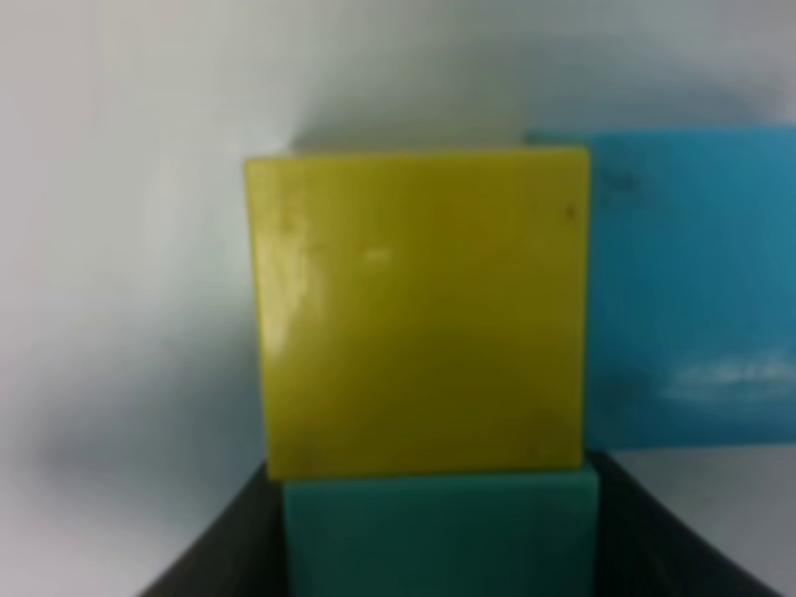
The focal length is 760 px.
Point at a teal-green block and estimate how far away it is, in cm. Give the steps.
Location: (438, 536)
Edge pixels: (285, 530), (596, 530)
Size in pixels = 596 - 285 = 311 px
Actual size: about 4.2 cm
Distance from the camera = focal length * actual size / size in pixels = 760 * 4.2 / 311 = 10.3 cm
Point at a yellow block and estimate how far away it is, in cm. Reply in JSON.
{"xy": [422, 312], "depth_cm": 9.3}
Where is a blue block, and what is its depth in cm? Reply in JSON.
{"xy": [690, 286], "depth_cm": 9.4}
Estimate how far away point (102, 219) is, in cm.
12.5
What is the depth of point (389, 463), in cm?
9.8
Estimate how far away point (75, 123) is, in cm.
12.2
